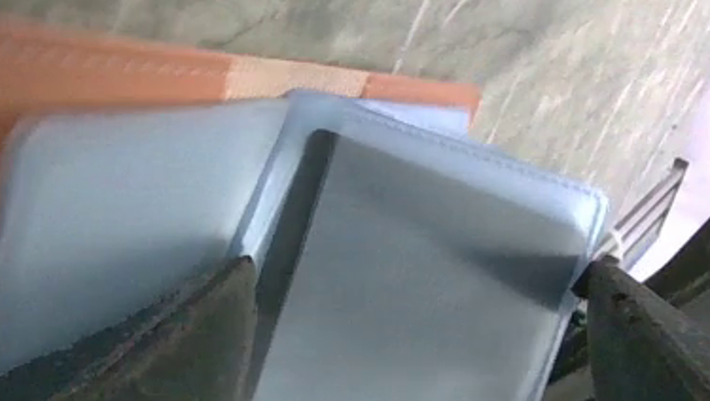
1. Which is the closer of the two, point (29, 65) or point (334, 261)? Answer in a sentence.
That's point (29, 65).
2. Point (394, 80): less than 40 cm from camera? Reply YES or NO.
YES
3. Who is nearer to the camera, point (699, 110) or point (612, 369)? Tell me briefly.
Closer: point (612, 369)
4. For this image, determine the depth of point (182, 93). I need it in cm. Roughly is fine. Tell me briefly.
About 13 cm.
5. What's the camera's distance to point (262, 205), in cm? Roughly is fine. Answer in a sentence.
That's 15 cm.
